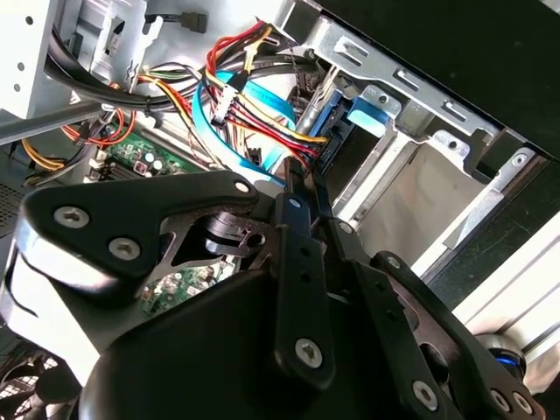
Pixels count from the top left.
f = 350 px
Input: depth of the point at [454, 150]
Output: approx. 0.146 meters
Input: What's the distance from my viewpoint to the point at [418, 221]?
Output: approx. 0.218 meters
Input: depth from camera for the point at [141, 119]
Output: approx. 0.306 meters
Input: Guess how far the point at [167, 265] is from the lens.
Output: approx. 0.100 meters
